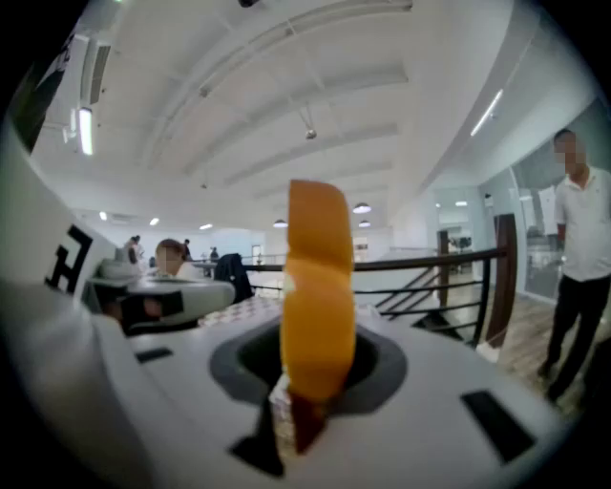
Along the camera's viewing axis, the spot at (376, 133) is 2.66 m out.
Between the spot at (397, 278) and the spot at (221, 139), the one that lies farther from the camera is the spot at (221, 139).
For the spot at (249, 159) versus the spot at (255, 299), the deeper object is the spot at (249, 159).
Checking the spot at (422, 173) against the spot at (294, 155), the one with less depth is the spot at (422, 173).
